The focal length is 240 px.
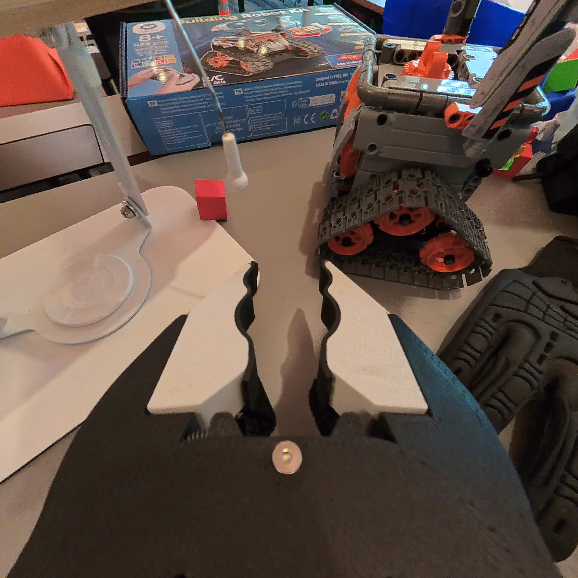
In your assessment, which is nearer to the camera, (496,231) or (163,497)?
(163,497)

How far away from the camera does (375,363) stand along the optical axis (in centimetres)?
7.4

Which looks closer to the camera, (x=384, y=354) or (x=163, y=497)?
(x=163, y=497)

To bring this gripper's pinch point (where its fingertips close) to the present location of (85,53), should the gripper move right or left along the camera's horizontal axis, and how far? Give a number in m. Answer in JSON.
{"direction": "left", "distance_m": 0.084}

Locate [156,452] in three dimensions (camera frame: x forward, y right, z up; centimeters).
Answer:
(5.3, -2.9, -3.6)

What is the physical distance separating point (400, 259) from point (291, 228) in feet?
0.34

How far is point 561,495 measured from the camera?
0.387 ft

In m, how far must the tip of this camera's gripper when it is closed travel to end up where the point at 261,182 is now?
0.15

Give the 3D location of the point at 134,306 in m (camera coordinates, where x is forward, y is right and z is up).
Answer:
(0.183, -0.116, -0.014)

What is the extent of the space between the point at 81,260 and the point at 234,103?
0.22 m

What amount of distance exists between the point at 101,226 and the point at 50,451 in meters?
0.18

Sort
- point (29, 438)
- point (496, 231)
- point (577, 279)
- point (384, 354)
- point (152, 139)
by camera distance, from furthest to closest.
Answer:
point (152, 139) > point (496, 231) > point (577, 279) > point (29, 438) > point (384, 354)

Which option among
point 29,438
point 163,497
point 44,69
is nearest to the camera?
point 163,497

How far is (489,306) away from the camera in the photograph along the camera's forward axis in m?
0.17

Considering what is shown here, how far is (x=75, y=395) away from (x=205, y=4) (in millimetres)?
1252

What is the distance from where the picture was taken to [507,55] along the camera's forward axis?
98 millimetres

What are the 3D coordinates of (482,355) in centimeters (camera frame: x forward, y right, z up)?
(15.8, 12.6, -4.3)

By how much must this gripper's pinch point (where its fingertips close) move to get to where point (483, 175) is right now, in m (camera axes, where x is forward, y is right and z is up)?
(-0.007, 0.116, 0.052)

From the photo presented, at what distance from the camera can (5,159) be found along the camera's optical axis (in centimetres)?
27.6

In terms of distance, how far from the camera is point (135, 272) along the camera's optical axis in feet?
0.65

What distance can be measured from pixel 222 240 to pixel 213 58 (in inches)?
9.02

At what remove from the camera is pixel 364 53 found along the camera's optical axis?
152 millimetres

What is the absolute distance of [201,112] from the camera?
10.28 inches

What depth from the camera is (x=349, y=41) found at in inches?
11.93

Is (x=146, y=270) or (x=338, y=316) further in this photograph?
(x=146, y=270)

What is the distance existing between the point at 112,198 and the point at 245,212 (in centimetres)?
13.7

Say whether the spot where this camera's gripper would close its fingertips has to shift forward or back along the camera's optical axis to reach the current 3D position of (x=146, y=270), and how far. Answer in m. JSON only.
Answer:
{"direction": "forward", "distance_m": 0.046}
